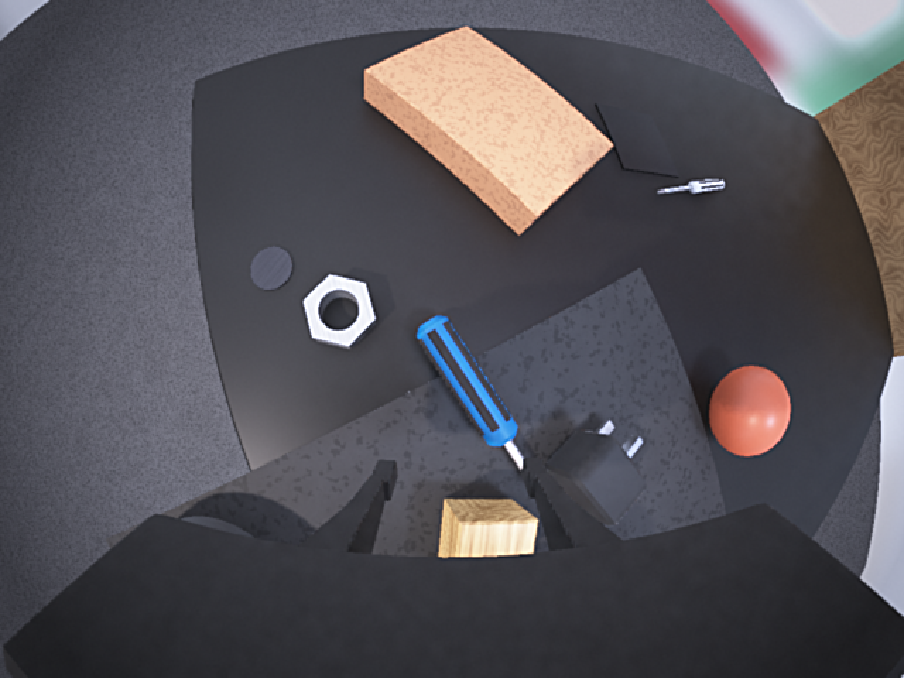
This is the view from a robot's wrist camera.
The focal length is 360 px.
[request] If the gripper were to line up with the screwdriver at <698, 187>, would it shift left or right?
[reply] For the screwdriver at <698, 187>, it's right.
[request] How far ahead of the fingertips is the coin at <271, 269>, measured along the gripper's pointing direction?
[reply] About 0.064 meters.
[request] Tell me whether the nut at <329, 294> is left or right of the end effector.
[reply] left
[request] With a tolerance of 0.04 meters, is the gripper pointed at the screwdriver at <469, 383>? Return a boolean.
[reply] True
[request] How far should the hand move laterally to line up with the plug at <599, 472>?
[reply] Probably 0.070 meters to the right.
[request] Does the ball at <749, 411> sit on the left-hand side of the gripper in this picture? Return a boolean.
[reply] False
